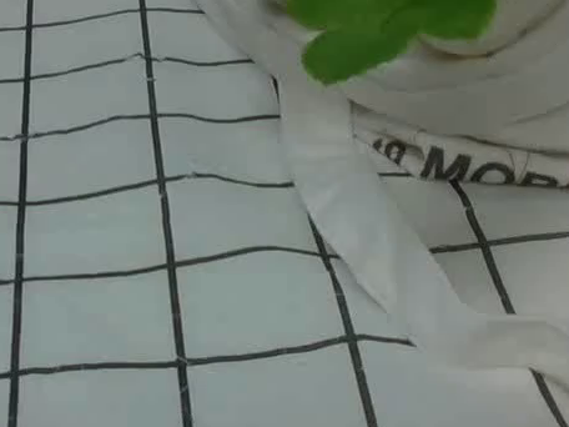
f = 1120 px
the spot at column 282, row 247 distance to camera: 35 centimeters
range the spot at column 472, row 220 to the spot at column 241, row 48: 11 centimeters
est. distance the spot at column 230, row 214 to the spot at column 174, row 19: 12 centimeters
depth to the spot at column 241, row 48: 42 centimeters
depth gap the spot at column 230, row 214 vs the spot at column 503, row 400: 5 centimeters
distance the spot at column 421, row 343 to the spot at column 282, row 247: 5 centimeters
